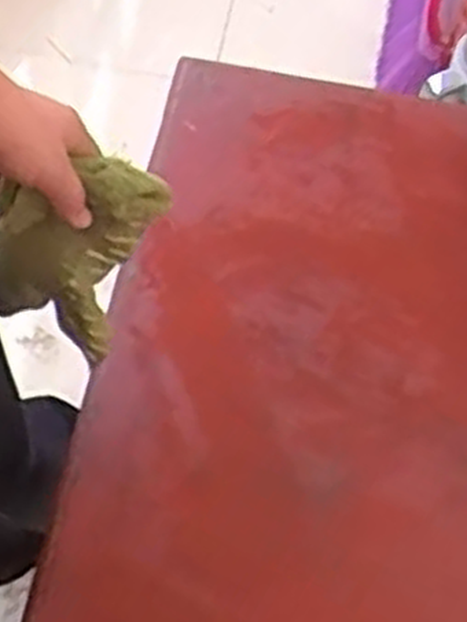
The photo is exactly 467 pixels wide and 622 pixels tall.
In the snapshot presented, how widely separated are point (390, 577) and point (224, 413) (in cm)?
16.4

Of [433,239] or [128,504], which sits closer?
[128,504]

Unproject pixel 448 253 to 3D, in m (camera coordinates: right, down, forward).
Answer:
(0.181, -0.049, 0.831)

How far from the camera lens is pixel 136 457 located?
29.14 inches

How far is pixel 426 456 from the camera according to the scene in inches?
29.35

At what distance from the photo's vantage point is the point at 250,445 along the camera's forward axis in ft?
2.45

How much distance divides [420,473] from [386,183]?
260mm

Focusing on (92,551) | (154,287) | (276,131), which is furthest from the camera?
(276,131)

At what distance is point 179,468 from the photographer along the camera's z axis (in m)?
0.74

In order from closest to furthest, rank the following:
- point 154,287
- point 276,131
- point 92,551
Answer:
1. point 92,551
2. point 154,287
3. point 276,131

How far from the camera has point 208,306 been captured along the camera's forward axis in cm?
79.2

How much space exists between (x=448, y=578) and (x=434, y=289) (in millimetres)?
228

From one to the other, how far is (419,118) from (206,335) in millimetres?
294

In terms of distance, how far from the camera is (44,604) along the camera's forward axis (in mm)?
689

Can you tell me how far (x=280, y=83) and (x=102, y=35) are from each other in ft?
3.16

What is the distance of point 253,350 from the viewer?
0.78 m

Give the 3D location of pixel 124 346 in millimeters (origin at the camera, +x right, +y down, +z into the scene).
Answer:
(-85, 27, 787)

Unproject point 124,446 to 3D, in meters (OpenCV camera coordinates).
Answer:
(-0.079, 0.098, 0.742)

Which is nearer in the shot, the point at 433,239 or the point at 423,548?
the point at 423,548

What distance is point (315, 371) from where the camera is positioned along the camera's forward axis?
783mm

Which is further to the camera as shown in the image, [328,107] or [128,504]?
[328,107]

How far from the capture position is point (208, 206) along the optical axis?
0.84 metres

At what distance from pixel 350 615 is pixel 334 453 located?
111mm
